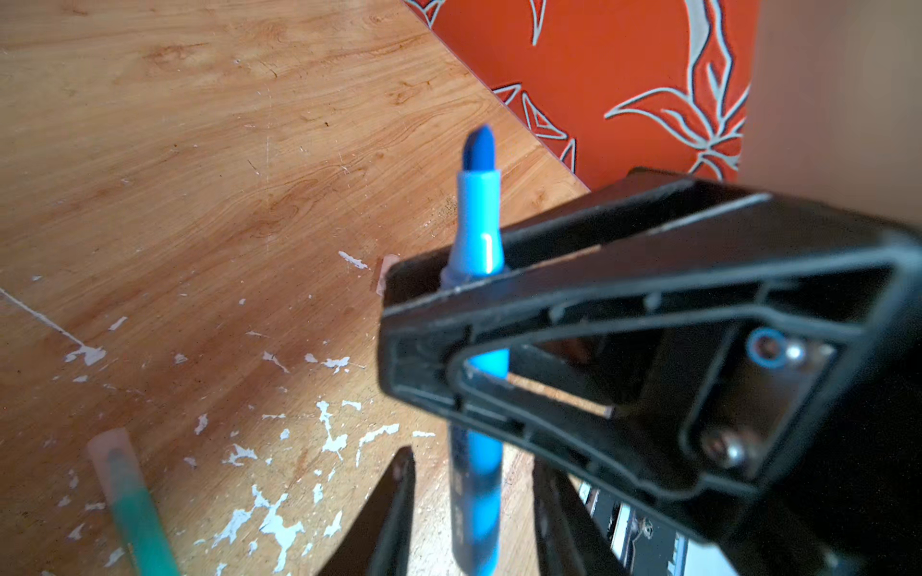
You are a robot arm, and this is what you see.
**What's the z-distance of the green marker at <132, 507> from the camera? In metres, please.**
0.178

